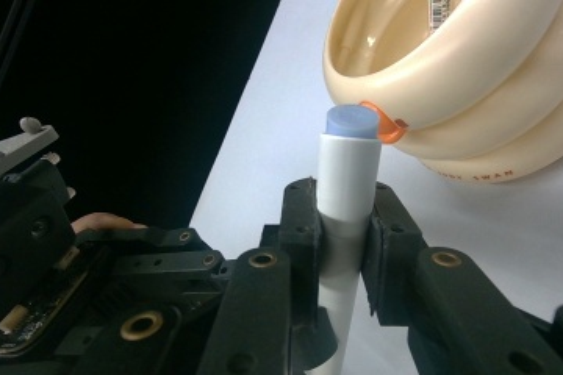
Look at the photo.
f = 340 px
Could you tell me the width of the pale blue cap at (351, 124)? Reply in plain English. The real-world width of the pale blue cap at (351, 124) is close to 0.5 inches.
the depth at the pale blue cap at (351, 124)? Reply in plain English. The z-distance from the camera to the pale blue cap at (351, 124) is 3.1 inches.
